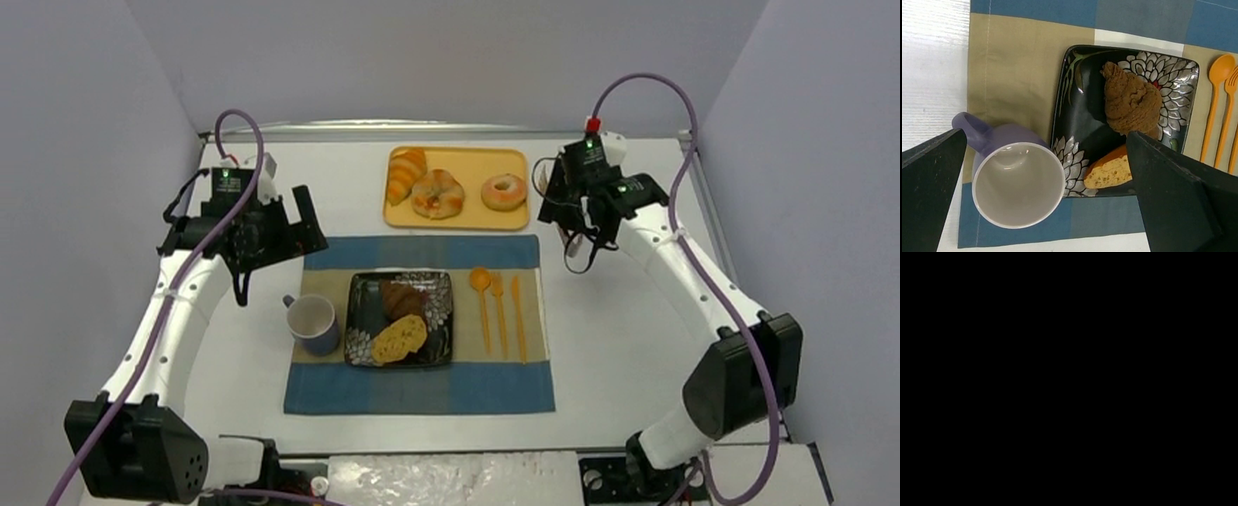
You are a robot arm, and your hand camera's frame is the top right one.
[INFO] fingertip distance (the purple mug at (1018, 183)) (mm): 174
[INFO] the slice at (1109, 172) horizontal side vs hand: right
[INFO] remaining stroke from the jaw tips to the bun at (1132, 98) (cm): 12.2
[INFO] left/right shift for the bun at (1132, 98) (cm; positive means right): 9.2
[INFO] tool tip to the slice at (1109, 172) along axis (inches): 2.8
